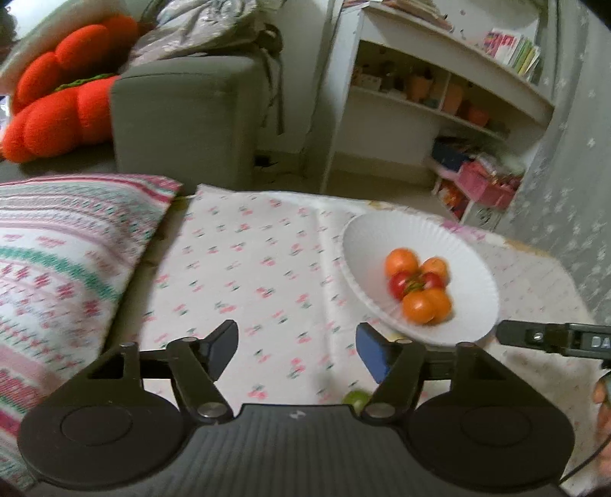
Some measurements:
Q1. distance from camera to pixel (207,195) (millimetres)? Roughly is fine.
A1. Approx. 380 mm.

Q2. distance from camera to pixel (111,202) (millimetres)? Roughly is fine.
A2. Approx. 271 mm.

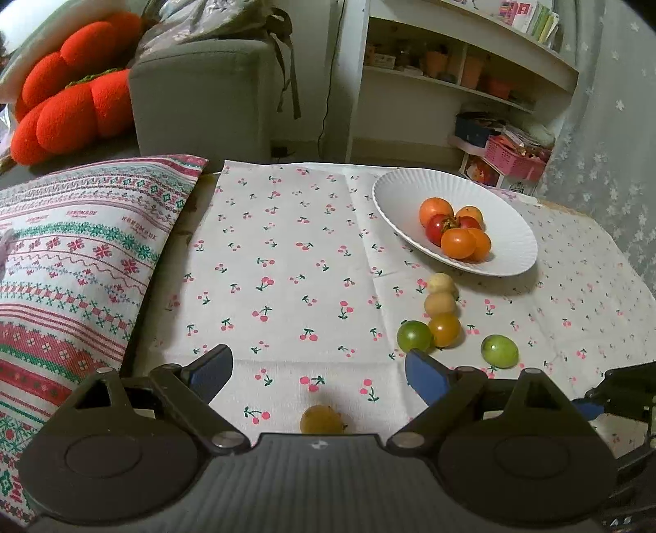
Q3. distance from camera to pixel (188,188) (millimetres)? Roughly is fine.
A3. Approx. 327 mm.

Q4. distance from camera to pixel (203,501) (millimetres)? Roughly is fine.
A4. Approx. 40 mm.

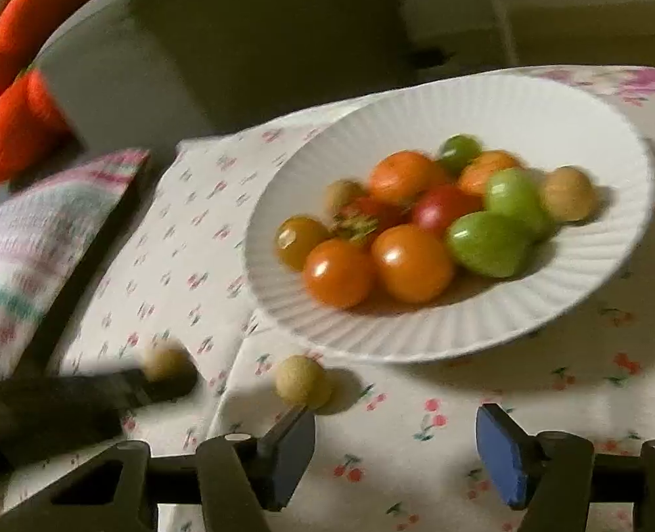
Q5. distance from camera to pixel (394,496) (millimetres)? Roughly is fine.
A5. Approx. 176 mm.

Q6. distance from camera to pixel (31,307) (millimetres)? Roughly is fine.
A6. Approx. 351 mm.

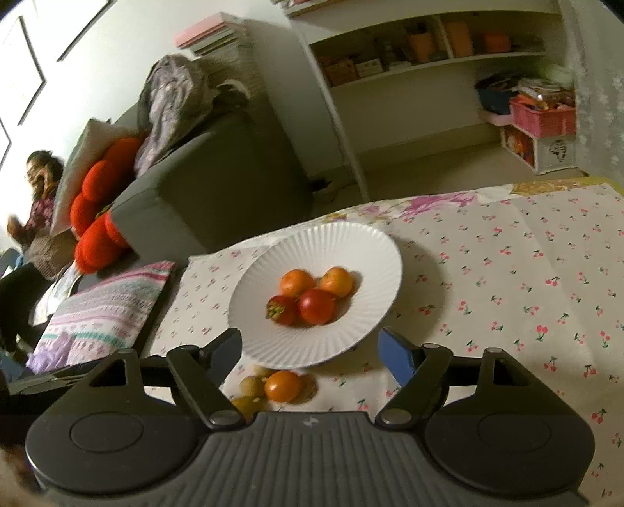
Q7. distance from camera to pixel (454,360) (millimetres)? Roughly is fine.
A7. Approx. 82 mm.

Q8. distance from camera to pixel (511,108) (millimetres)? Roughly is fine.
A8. Approx. 779 mm.

